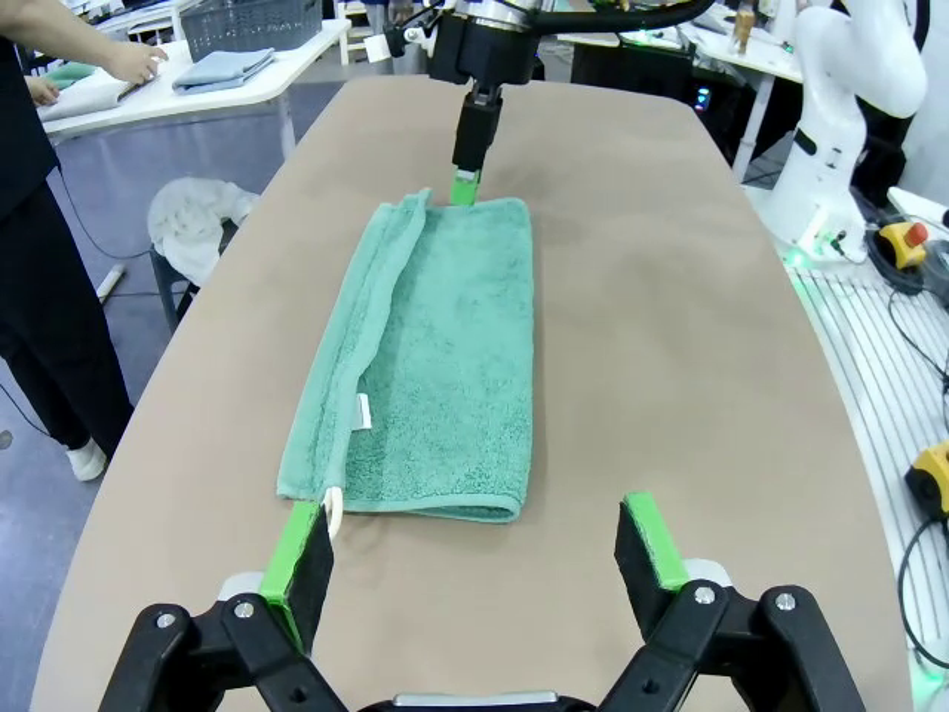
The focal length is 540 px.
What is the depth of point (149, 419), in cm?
37.2
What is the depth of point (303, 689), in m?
0.07
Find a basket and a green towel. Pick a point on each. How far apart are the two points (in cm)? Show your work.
Basket: at (232, 25), depth ≈ 96.5 cm
Green towel: at (430, 330), depth ≈ 43.6 cm
Offset in the image plane ≈ 90.1 cm
Depth offset = 96.5 - 43.6 = 52.9 cm
Straight-line distance = sqrt(offset in the image plane^2 + depth offset^2) = sqrt(90.1^2 + 52.9^2) = 104.5 cm
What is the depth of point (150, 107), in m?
0.82
